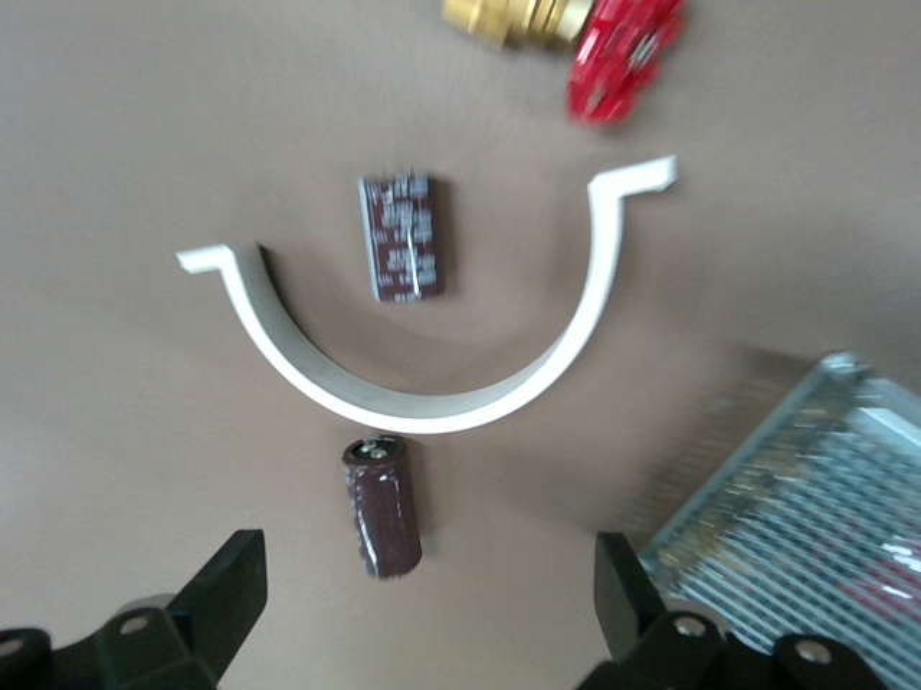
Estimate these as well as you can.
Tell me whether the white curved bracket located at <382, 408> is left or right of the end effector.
For the white curved bracket located at <382, 408>, it's left.
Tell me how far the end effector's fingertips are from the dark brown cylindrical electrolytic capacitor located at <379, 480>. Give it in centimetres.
9.1 centimeters away.
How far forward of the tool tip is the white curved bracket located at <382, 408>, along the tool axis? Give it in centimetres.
The white curved bracket located at <382, 408>: 8.1 centimeters.
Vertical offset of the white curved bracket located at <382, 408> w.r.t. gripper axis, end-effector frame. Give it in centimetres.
3.0 centimeters up in the wrist view.
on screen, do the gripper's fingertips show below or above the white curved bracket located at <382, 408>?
The gripper's fingertips appear below the white curved bracket located at <382, 408> in the picture.
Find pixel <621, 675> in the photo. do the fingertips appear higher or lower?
The fingertips are higher in the photo.
